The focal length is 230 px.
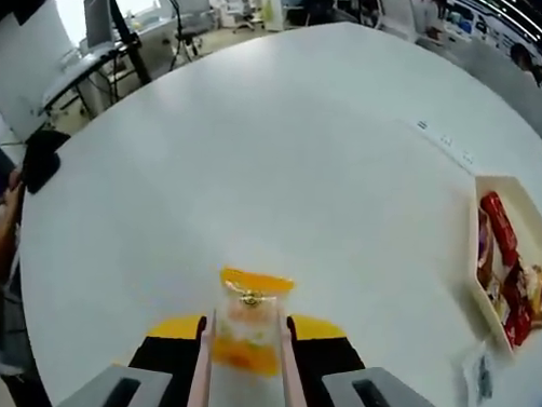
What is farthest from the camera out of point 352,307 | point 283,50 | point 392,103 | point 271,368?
point 283,50

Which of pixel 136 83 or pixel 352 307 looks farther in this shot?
pixel 136 83

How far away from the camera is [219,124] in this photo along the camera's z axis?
283mm

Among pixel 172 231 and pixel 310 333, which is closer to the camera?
pixel 310 333

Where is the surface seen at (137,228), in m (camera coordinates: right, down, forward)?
(-0.134, 0.025, 0.201)

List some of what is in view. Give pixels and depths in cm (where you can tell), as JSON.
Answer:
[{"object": "small packet", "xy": [475, 376]}, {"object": "shallow cream tray", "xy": [489, 268]}, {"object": "white table", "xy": [329, 148], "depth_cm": 24.5}]

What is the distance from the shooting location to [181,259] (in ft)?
0.59

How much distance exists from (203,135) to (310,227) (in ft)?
0.59

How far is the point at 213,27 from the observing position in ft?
6.09

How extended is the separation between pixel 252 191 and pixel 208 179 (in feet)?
0.16

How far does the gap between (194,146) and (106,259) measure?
0.549ft

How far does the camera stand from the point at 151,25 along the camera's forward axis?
50.91 inches

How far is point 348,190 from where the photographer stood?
211 mm

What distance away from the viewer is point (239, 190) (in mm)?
219

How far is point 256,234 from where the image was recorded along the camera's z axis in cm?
19.1

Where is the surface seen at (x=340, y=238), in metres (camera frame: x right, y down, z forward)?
(0.059, 0.029, 0.185)

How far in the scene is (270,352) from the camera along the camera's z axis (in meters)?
0.13

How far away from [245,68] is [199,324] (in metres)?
0.44
